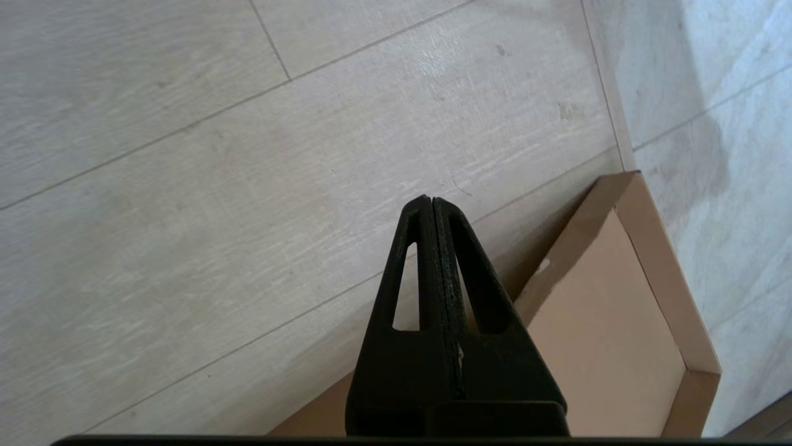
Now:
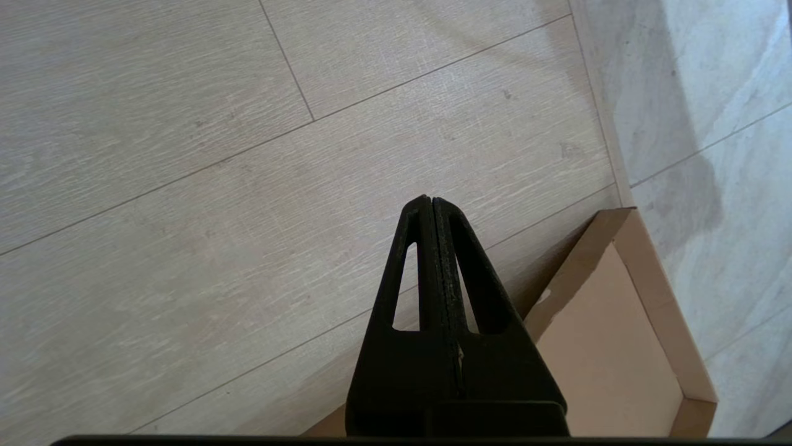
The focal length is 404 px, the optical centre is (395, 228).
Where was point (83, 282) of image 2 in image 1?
[42, 261]
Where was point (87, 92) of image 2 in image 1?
[31, 48]
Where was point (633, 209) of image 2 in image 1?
[637, 173]
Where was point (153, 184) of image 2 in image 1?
[115, 153]
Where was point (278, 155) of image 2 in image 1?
[252, 119]
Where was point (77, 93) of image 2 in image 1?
[19, 49]
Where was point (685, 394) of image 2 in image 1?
[688, 366]
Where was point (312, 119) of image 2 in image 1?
[287, 78]
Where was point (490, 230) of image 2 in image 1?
[485, 197]
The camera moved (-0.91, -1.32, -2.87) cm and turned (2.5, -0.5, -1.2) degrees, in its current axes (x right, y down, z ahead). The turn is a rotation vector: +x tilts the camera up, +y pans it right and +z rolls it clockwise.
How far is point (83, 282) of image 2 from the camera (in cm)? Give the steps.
Same point in image 1: (42, 261)
Lens distortion: small
Without the rotation = (42, 261) rotated by (-2.5, 0.5, 1.2) degrees = (46, 271)
Disparity in x = 46 - 83 = -37 px
Pixels from centre = 46 - 395 = -349 px
Depth = (focal length * move right - pixels from centre * move ahead) / disparity = (404 * (-0.91) - (-349) * (-2.87)) / (-37) = (-367.64 - 1001.63) / (-37) = -1369.27 / (-37) = 37.0 cm
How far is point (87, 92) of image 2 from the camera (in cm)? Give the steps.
Same point in image 1: (31, 48)
Lens distortion: small
Without the rotation = (31, 48) rotated by (-2.5, 0.5, 1.2) degrees = (48, 63)
Disparity in x = 48 - 87 = -39 px
Pixels from centre = 48 - 395 = -347 px
Depth = (focal length * move right - pixels from centre * move ahead) / disparity = (404 * (-0.91) - (-347) * (-2.87)) / (-39) = (-367.64 - 995.89) / (-39) = -1363.53 / (-39) = 35.0 cm
